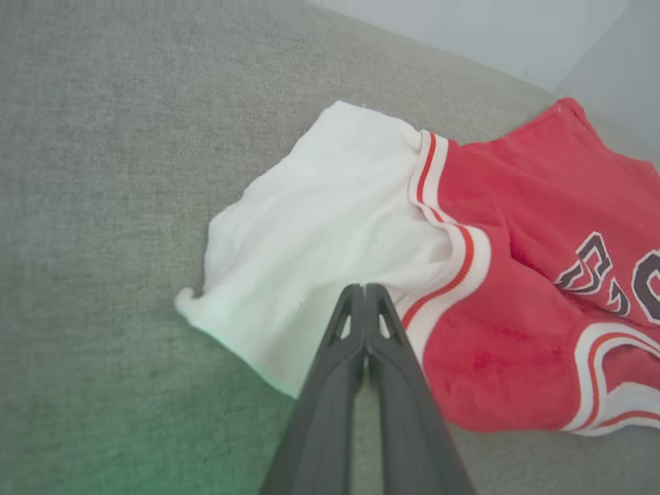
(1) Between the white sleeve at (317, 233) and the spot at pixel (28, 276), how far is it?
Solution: 93 millimeters
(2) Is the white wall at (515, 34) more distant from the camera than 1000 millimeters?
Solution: no
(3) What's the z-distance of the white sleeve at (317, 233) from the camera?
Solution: 137 millimeters
